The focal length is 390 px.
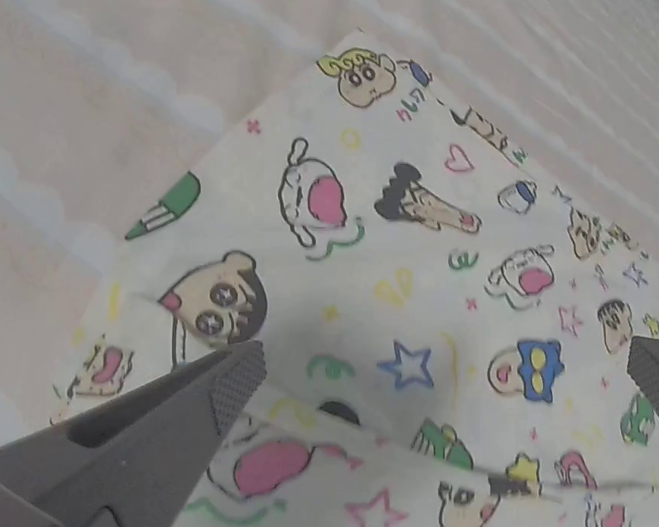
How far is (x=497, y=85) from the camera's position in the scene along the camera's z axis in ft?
0.898

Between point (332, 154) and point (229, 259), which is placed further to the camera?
point (332, 154)

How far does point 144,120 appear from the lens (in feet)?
0.580

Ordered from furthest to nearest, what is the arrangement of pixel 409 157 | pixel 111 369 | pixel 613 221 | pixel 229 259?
pixel 613 221
pixel 409 157
pixel 229 259
pixel 111 369

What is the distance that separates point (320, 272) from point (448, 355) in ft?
0.259

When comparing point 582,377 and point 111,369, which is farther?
point 582,377

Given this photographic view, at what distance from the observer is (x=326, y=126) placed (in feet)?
0.676

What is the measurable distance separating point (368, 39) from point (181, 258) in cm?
17.7

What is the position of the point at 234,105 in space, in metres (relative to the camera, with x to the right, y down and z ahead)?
(-0.051, -0.077, 0.193)

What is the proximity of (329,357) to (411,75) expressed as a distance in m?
0.184

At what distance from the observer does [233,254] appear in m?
0.173

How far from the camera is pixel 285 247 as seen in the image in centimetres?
18.2

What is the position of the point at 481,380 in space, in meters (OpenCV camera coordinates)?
(0.079, 0.067, 0.206)

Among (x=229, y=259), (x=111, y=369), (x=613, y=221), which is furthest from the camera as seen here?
(x=613, y=221)

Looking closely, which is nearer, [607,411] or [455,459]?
[455,459]

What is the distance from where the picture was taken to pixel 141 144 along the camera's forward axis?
0.175 metres

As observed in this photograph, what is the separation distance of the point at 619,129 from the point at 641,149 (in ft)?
0.148

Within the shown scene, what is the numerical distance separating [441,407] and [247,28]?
231 mm

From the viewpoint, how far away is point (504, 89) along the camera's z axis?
0.902 feet

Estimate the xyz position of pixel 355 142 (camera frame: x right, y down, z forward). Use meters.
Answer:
(0.013, -0.066, 0.212)

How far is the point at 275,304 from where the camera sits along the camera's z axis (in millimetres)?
177

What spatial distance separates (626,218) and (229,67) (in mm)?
353

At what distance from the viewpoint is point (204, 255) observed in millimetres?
170
